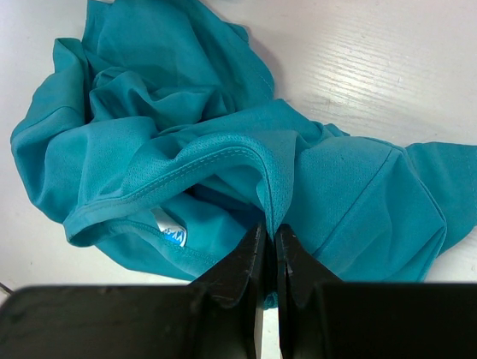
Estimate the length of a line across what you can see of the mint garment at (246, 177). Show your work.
Real span ≈ 33.1 cm
Endpoints: (52, 74), (425, 273)
Span in pixels = √((425 - 52)² + (273 - 74)²) = 423 px
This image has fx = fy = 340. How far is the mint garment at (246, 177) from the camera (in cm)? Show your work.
Depth = focal length × real span / span in pixels = 340 × 33.1 / 423 = 26.6 cm
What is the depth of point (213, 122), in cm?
23.0
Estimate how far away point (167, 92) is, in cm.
27.0
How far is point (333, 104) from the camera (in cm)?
26.1
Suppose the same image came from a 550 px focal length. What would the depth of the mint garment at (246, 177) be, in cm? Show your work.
Depth = focal length × real span / span in pixels = 550 × 33.1 / 423 = 43.0 cm
